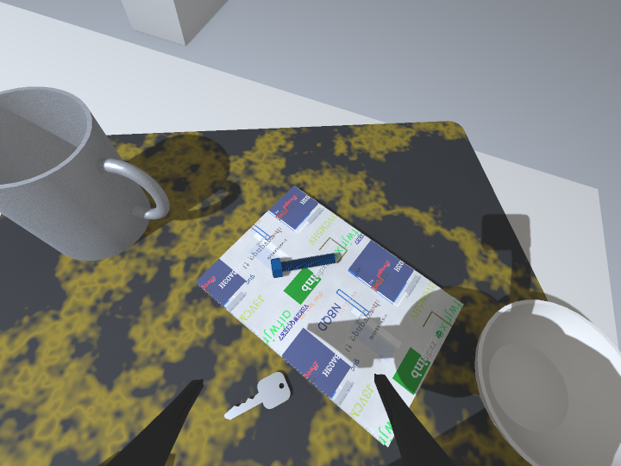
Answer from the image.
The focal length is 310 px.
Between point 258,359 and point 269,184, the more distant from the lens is point 269,184.
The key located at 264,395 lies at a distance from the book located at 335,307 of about 88 millimeters.
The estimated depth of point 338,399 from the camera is 238 millimeters.
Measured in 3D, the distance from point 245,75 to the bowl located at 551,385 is 1532 millimeters.
